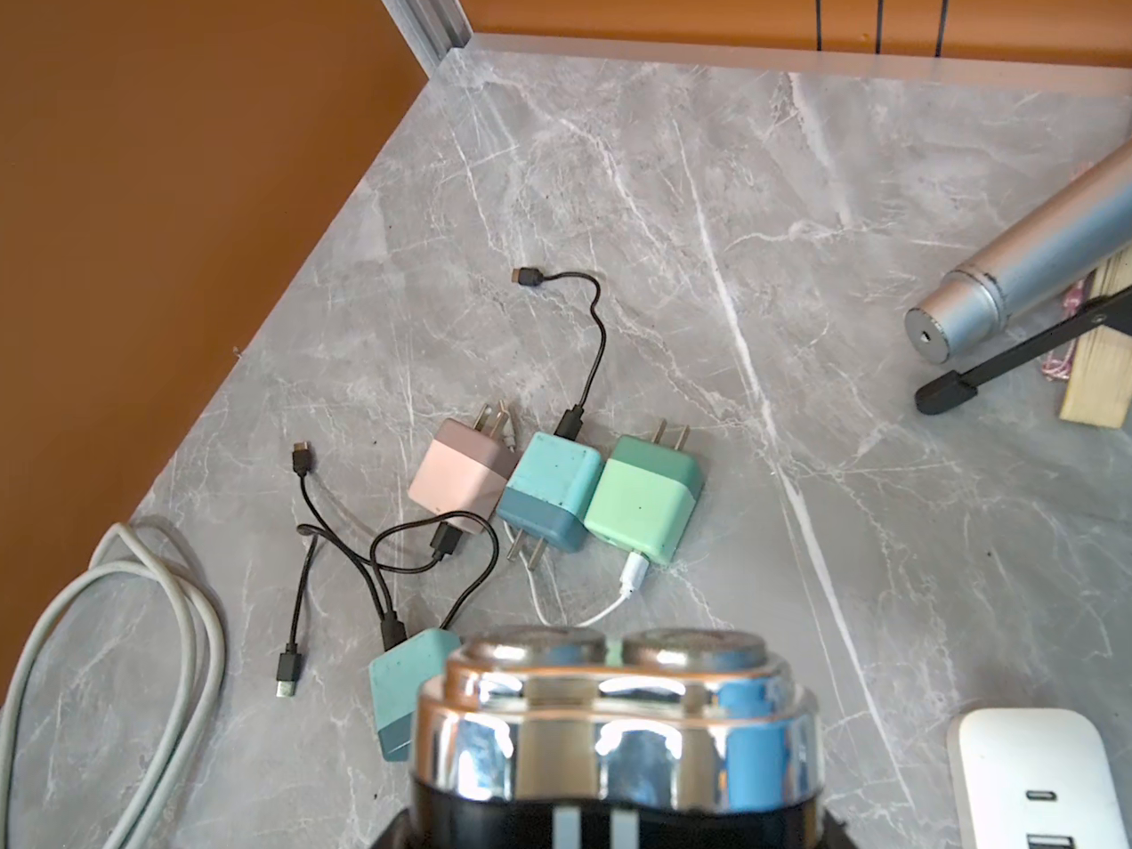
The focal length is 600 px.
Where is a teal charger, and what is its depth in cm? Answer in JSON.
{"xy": [551, 489], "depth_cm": 28.5}
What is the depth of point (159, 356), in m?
0.445
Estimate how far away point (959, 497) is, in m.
0.249
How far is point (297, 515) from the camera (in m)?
0.373
